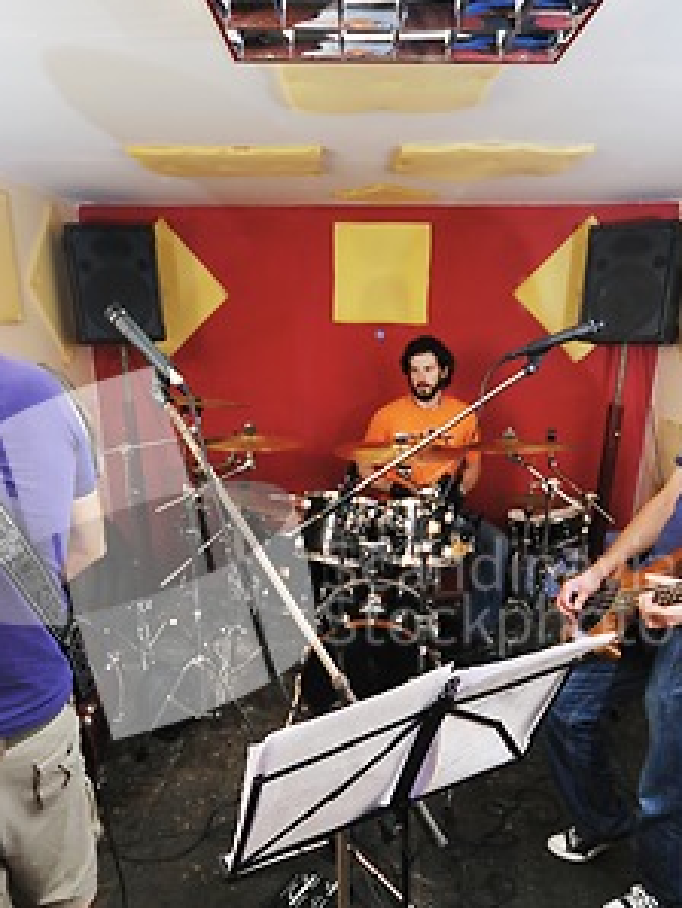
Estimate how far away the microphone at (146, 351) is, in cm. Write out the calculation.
Opposite edges: (108, 306), (186, 390)
Physical size across the view: about 23.5 cm
Apparent size = sqrt((186 - 108)^2 + (390 - 306)^2) = 115 px
Focal length: about 680 px
Depth = focal length * physical size / apparent size = 680 * 23.5 / 115 = 139.0 cm
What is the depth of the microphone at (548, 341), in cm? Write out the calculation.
Opposite edges: (504, 356), (604, 327)
Physical size across the view: about 26.5 cm
Apparent size = sqrt((604 - 504)^2 + (356 - 327)^2) = 104 px
Depth = focal length * physical size / apparent size = 680 * 26.5 / 104 = 173.3 cm
